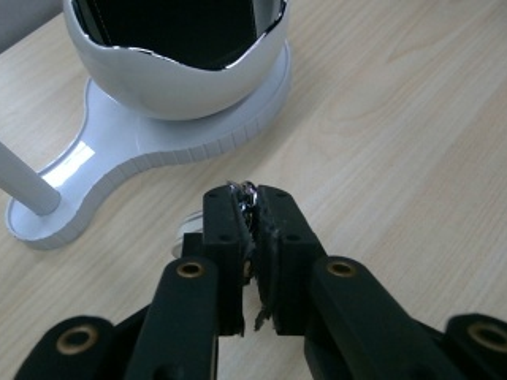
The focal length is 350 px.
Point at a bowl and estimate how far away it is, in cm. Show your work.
Pixel: (148, 38)
Opposite edges: (81, 60), (274, 60)
Apparent size = 274 - 81 = 193 px
Real size: about 10.7 cm
Depth = focal length * real size / apparent size = 350 * 10.7 / 193 = 19.4 cm
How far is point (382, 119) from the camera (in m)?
0.222
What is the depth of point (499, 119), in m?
0.206
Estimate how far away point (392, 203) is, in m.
0.192
